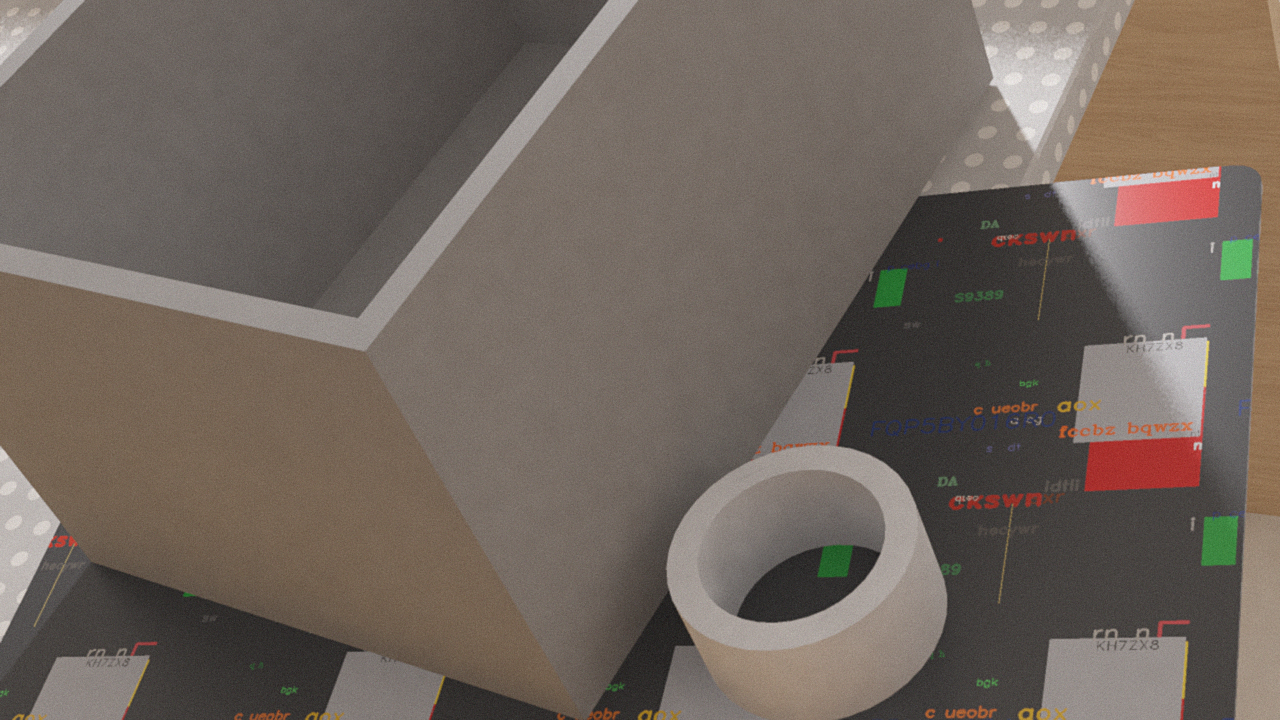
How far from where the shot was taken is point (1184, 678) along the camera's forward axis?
0.816 meters

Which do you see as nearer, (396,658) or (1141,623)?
(1141,623)

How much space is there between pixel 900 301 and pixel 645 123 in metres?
0.196

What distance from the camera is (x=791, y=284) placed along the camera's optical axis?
0.970 meters

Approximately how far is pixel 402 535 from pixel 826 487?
0.172 meters

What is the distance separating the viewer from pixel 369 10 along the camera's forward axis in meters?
1.140

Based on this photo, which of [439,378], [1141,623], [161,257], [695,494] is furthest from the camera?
[161,257]

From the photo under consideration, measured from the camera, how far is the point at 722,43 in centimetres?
89.5

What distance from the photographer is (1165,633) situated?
2.730ft

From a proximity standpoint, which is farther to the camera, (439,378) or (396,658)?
(396,658)

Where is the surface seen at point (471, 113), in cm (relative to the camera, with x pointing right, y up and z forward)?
(-9.3, 13.6, 121.6)

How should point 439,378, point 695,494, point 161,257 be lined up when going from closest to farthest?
point 439,378, point 695,494, point 161,257

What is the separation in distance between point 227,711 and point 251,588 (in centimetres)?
5.5

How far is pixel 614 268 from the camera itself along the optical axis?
2.821 feet

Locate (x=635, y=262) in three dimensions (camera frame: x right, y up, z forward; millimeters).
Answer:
(-2, 38, 871)

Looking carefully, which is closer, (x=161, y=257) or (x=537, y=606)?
(x=537, y=606)

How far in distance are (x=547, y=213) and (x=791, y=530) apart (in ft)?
0.597

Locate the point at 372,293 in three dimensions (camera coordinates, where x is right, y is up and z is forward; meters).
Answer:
(-0.137, 0.034, 1.133)

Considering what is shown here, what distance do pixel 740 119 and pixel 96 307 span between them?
10.68 inches

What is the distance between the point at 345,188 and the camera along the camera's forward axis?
1.147 metres

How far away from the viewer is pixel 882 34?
3.274 ft

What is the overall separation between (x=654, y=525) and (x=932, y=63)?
0.277m

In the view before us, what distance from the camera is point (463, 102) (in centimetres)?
121.2
